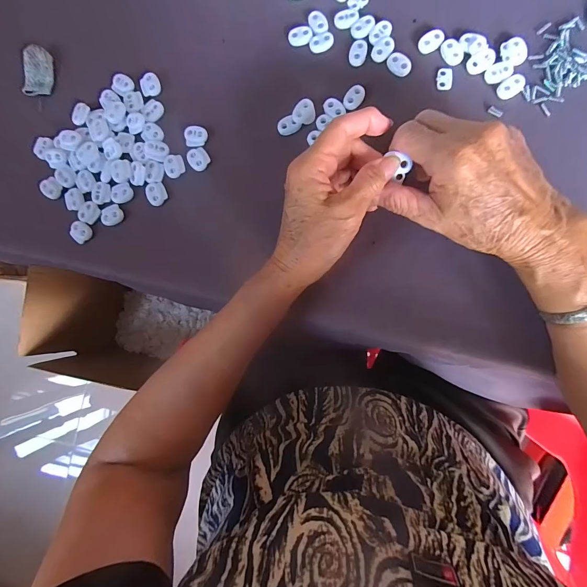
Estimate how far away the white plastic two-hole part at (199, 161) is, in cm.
31.0
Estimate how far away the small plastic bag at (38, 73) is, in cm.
33.3
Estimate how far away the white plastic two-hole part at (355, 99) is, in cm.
29.2
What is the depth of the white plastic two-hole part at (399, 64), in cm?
28.8
